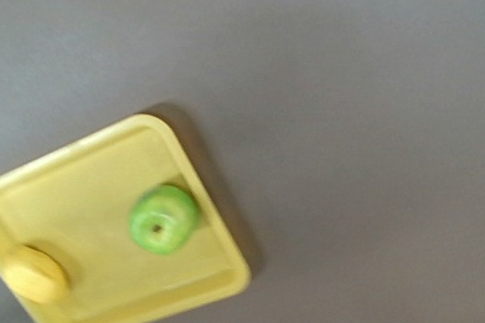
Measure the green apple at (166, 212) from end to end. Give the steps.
True size ≈ 8.1 cm
Edge pixels: (145, 249), (180, 190)
Apparent size = √((180 - 145)² + (249 - 190)²) = 69 px
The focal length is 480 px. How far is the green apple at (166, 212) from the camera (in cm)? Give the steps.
Distance = focal length × true size / apparent size = 480 × 8.1 / 69 = 56.3 cm
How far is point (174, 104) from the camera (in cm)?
57.1
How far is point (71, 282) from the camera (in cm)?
70.0
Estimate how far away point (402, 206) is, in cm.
59.3
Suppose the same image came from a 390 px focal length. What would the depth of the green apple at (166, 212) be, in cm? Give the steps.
Distance = focal length × true size / apparent size = 390 × 8.1 / 69 = 45.8 cm
